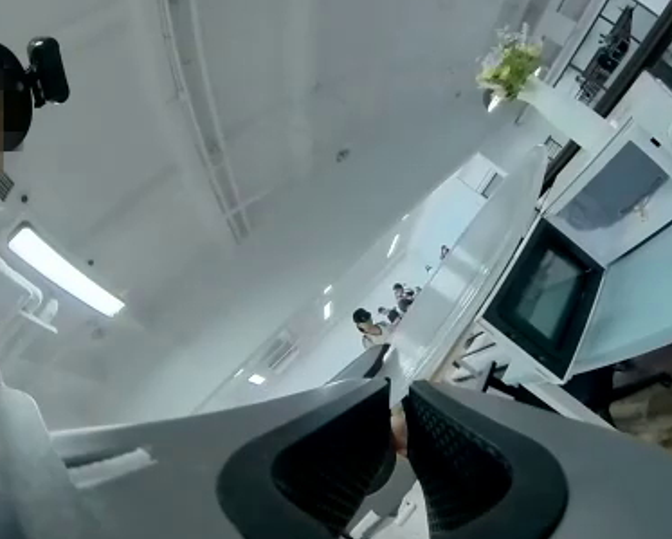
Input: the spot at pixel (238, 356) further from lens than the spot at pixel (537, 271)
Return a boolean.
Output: true
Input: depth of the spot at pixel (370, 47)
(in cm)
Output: 271
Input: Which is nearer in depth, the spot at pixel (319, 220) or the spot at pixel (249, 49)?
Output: spot at pixel (249, 49)
